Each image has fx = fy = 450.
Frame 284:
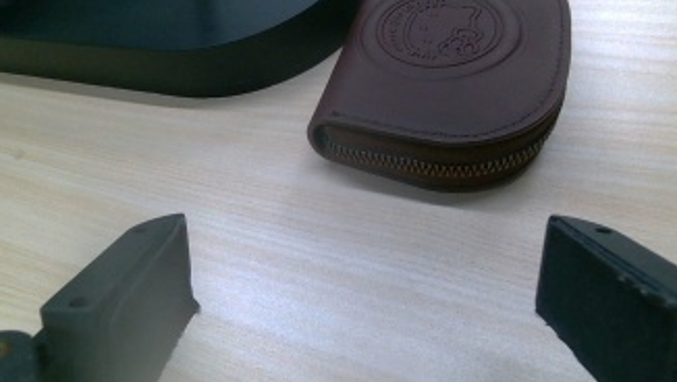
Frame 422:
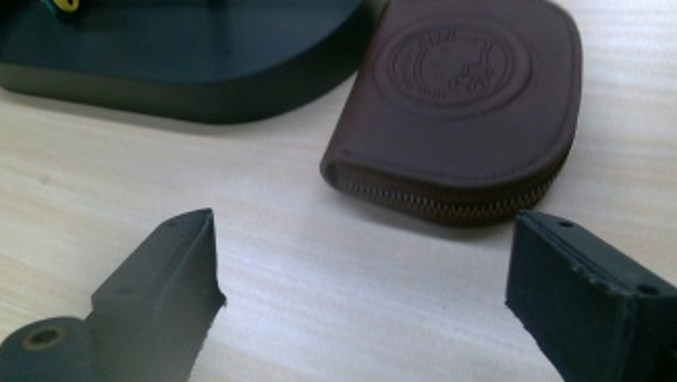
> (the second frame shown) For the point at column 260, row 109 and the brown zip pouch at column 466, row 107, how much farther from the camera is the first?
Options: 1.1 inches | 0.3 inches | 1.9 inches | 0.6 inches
1.9 inches
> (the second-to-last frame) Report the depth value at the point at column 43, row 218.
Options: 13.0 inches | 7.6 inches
7.6 inches
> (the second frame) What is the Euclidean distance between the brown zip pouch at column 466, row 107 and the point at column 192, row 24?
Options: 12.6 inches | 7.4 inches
7.4 inches
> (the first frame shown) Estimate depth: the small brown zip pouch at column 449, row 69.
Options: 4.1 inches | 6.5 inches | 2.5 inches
6.5 inches
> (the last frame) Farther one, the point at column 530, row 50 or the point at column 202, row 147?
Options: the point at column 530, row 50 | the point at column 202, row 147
the point at column 202, row 147
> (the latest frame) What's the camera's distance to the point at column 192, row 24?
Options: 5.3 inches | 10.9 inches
10.9 inches
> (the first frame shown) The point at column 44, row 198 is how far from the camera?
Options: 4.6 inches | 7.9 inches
7.9 inches
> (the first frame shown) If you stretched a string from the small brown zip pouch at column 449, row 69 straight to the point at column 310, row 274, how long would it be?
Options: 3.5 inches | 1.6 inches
3.5 inches
